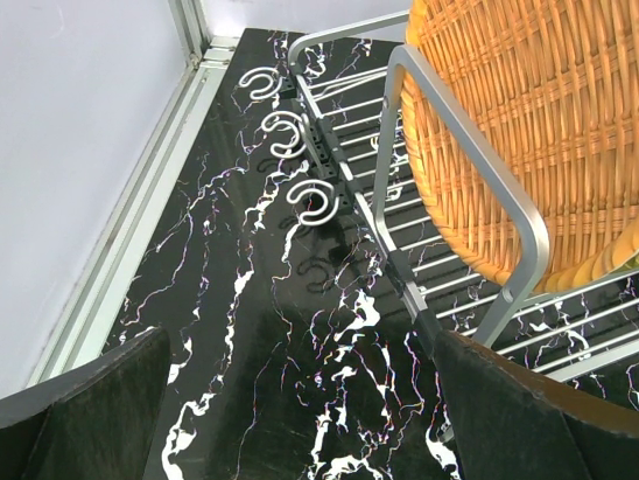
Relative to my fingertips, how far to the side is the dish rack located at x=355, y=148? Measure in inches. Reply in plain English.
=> Best guess: 1.9 inches to the right.
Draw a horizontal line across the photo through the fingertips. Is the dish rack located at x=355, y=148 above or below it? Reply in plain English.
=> The dish rack located at x=355, y=148 appears above the fingertips in the photo.
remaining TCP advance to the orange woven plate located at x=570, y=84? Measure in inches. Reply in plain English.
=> 3.3 inches or so.
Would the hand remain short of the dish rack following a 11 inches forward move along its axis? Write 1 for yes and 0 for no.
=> 1
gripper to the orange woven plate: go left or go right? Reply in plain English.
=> Looks like right.
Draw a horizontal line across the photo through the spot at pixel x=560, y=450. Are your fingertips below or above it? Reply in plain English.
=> The fingertips appear above the spot at pixel x=560, y=450 in the photo.
